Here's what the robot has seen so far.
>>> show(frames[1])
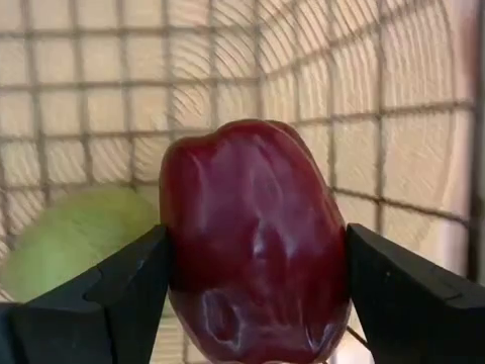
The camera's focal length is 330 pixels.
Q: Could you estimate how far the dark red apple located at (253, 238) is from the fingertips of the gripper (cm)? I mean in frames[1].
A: 1.9 centimeters
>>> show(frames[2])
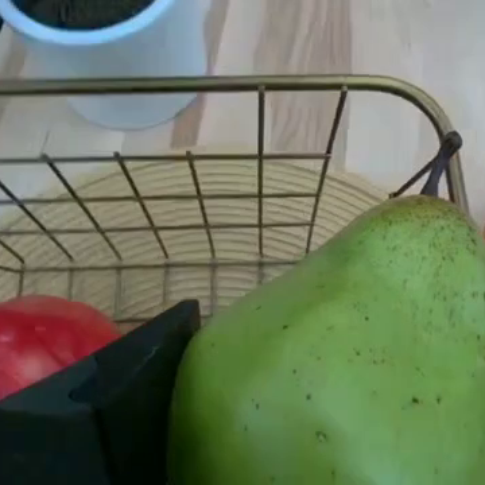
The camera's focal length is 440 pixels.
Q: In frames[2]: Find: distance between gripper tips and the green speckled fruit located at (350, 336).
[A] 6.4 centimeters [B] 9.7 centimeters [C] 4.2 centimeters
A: C
